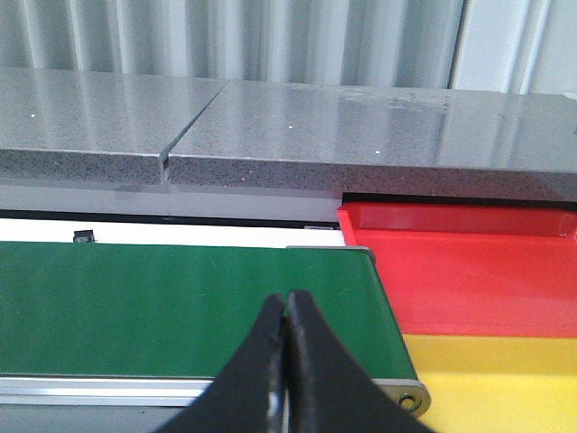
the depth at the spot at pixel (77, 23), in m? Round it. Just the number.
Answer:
0.96
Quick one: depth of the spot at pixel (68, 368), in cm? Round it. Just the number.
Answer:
25
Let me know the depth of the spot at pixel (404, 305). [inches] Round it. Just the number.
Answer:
17
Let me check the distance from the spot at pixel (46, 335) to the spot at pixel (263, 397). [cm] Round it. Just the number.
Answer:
25
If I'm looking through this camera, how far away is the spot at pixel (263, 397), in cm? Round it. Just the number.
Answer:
7
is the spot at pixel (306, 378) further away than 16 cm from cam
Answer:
no
